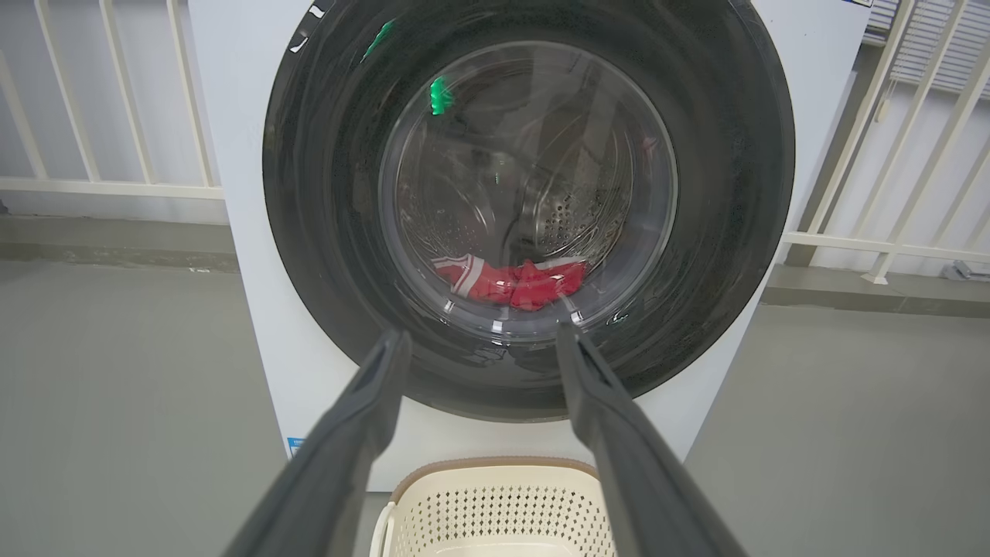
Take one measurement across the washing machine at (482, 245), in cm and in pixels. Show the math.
Physical span: about 51.8 cm
Opposite edges: (236, 245), (778, 245)
Span in the image = 778 - 236 = 542 px
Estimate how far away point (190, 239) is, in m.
1.048
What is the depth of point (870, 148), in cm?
109.7
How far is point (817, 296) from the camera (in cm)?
122.2
